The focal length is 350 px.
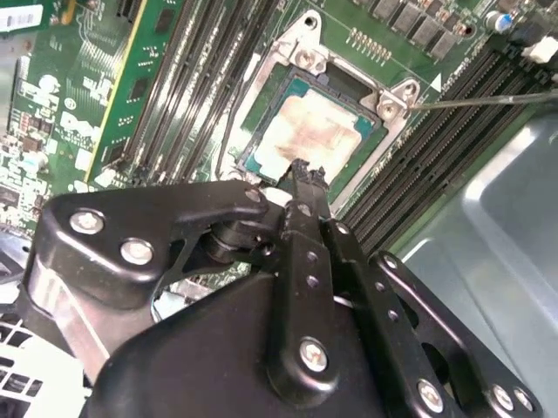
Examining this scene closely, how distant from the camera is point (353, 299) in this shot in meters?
0.093

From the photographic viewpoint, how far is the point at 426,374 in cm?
7.1

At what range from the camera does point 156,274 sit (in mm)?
67

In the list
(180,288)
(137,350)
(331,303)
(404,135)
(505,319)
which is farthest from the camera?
(180,288)

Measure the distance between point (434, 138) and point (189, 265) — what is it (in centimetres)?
13.8

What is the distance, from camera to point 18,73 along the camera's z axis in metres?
0.158

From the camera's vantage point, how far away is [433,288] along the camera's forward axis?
7.24 inches

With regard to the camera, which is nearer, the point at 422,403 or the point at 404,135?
the point at 422,403

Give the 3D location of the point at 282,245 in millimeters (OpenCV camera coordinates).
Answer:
(1, 11, 99)

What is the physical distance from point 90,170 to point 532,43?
0.619 ft

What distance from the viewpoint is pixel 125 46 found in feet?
0.500

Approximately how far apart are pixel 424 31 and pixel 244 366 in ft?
0.486

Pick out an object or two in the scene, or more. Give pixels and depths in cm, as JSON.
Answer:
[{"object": "cpu", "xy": [318, 135], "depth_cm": 16.7}, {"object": "thin locking lever", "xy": [487, 102], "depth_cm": 12.3}]

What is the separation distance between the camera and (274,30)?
0.486 ft

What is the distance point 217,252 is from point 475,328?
0.404ft

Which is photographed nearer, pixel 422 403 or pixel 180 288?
pixel 422 403

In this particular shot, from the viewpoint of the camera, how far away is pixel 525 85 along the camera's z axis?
0.523 feet

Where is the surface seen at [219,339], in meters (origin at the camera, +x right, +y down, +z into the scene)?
(-0.011, 0.024, 0.063)
